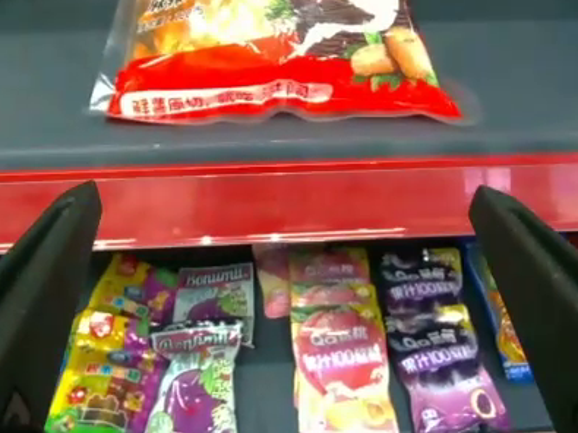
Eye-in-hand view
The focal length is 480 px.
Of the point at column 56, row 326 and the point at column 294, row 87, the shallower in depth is the point at column 56, row 326.
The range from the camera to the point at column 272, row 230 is 22.6 centimetres.
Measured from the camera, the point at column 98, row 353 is 56.9 centimetres away.
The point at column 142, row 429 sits 52.3 centimetres from the camera.
